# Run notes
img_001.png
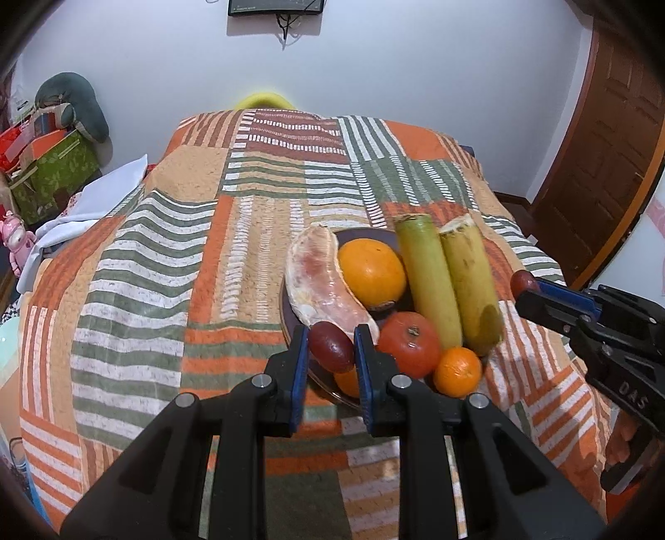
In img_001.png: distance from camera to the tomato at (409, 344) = 15 cm
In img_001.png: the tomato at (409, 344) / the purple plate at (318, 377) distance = 6 cm
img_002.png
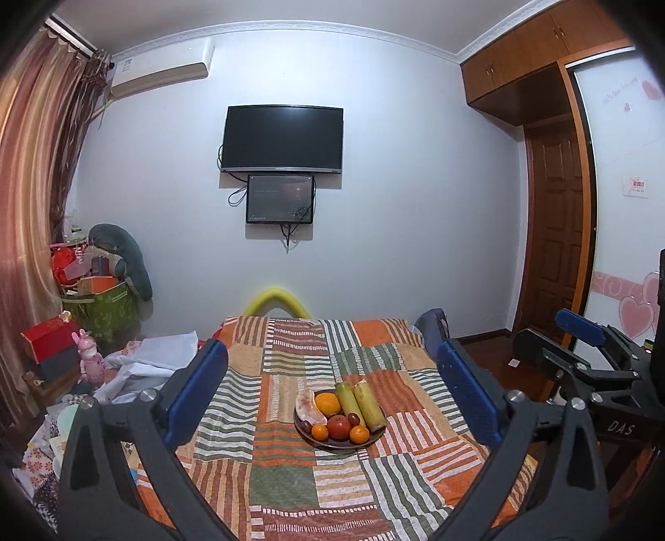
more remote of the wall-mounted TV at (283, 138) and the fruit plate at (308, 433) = the wall-mounted TV
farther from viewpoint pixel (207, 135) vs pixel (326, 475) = pixel (207, 135)
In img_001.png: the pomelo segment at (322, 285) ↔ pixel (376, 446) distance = 12 cm
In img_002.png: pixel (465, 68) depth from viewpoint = 144 cm
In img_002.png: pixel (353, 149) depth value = 151 cm
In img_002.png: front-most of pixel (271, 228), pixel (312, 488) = pixel (312, 488)
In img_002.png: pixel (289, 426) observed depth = 44 cm
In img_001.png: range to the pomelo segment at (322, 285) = 19 cm
